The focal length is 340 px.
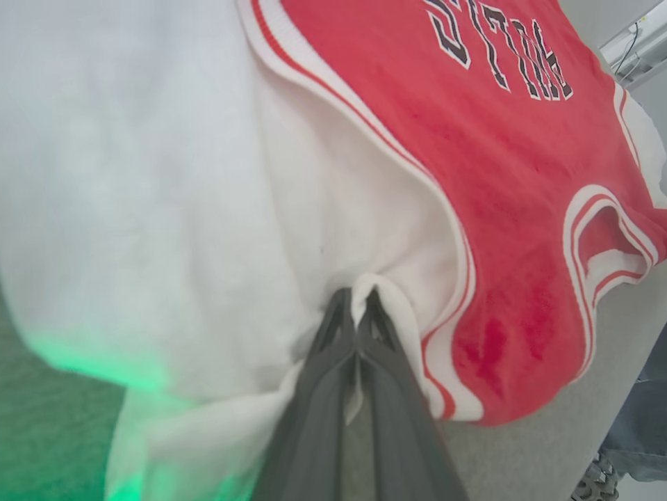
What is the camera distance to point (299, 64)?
9.2cm

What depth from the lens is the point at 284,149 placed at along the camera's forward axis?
0.298 feet

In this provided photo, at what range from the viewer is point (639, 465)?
1.460 feet

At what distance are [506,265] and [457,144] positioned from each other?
0.05 meters

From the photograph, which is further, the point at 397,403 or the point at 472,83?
the point at 472,83

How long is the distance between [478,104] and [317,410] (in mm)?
141

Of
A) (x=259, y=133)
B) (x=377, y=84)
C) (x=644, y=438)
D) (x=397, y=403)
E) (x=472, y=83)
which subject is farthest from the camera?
(x=644, y=438)

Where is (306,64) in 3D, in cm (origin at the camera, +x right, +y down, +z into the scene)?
(-0.7, -5.2, 9.3)

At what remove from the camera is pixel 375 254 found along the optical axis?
10.1 centimetres

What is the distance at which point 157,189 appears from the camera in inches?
2.87

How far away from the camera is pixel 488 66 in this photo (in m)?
0.16

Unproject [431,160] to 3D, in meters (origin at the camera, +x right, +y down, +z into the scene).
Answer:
(0.035, -0.032, 0.118)

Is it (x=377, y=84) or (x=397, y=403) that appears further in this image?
(x=377, y=84)

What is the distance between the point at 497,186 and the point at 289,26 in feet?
0.32

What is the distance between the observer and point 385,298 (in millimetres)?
91

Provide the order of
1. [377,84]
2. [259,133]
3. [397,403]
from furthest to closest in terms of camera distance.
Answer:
[377,84], [259,133], [397,403]

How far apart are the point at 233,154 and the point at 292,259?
28 millimetres

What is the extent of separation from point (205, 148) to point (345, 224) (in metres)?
0.04

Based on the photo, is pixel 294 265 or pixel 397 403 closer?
pixel 397 403

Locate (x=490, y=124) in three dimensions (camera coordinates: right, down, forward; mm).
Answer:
(70, -57, 145)

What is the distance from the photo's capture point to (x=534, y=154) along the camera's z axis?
0.514 ft

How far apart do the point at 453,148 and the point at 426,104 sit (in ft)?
0.06

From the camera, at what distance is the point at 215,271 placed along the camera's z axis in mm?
75
